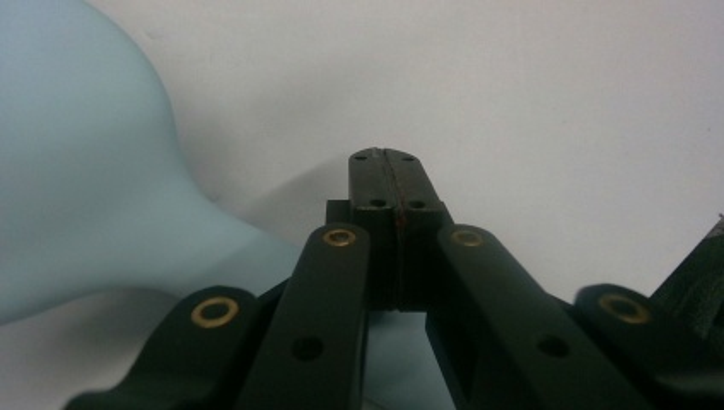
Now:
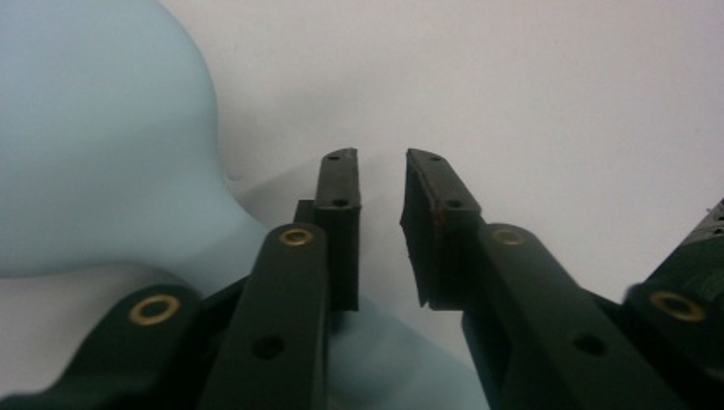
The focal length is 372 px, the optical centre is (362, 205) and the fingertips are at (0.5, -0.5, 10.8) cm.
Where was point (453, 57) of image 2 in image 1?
[446, 58]
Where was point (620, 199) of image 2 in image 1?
[627, 207]
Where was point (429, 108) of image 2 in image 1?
[420, 114]
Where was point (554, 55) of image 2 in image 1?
[555, 54]
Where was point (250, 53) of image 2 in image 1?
[225, 62]
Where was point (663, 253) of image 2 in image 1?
[672, 265]
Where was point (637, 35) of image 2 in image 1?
[643, 30]
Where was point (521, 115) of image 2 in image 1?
[521, 119]
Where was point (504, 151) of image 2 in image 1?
[503, 158]
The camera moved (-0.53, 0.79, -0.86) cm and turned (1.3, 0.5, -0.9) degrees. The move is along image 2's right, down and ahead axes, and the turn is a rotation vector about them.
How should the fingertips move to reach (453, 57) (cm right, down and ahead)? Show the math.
In image 1: (446, 58)
Lens distortion: small
Corrected for the turn = (446, 58) rotated by (-1.3, -0.5, 0.9) degrees = (444, 69)
Shift in y = 69 − 57 = 12 px
Pixels from centre = 69 − 205 = -136 px
Depth = (focal length × move down − pixels from centre × move ahead) / shift = (372 × 0.79 − (-136) × (-0.86)) / 12 = (293.88 − 116.96) / 12 = 176.92 / 12 = 14.7 cm
Right of the camera = (x − centre x) × depth / focal length = (453 − 362) × 14.7 / 372 = 3.6 cm
Down from the camera = (y − centre y) × depth / focal length = (57 − 205) × 14.7 / 372 = -5.8 cm
Offset = (right, down, depth) − fingertips = (3.6, -5.8, 14.7) − (0.5, -0.5, 10.8) = (3.1, -5.3, 3.9) cm
Between the fingers? no
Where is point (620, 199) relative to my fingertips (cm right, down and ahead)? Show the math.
In image 1: (627, 207)
Lens distortion: small
Corrected for the turn = (627, 207) rotated by (-1.3, -0.5, 0.9) degrees = (622, 220)
Shift in y = 220 − 199 = 21 px
Pixels from centre = 220 − 205 = 15 px
Depth = (focal length × move down − pixels from centre × move ahead) / shift = (372 × 0.79 − 15 × (-0.86)) / 21 = (293.88 − (-12.9)) / 21 = 306.78 / 21 = 14.6 cm
Right of the camera ≈ 10.3 cm
Down from the camera ≈ -0.3 cm
Offset = (right, down, depth) − fingertips = (10.3, -0.3, 14.6) − (0.5, -0.5, 10.8) = (9.8, 0.2, 3.8) cm
Between the fingers? no
